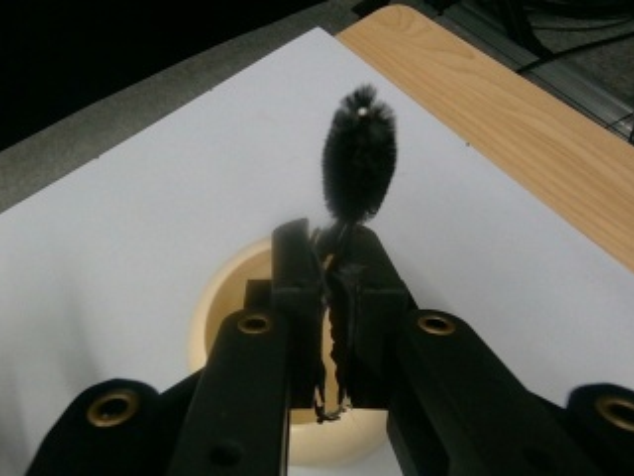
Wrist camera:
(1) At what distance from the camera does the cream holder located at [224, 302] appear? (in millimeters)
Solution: approximately 201 mm
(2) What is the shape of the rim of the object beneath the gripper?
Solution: The rim is round.
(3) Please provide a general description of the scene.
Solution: A black gripper holds a small brush with dark bristles above a cream-coloured, bowl-like object. The object rests on a white surface, with a strip of light wood along one side. The background beyond the surface is dark, and some cables are visible in the upper right corner.
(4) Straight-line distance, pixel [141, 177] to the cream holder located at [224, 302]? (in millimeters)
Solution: approximately 209 mm
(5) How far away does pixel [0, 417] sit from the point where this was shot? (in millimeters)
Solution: approximately 275 mm
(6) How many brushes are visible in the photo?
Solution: One brush.
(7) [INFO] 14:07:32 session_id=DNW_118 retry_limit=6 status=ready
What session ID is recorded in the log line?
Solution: DNW_118
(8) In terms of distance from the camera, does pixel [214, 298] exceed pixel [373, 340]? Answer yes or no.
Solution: yes
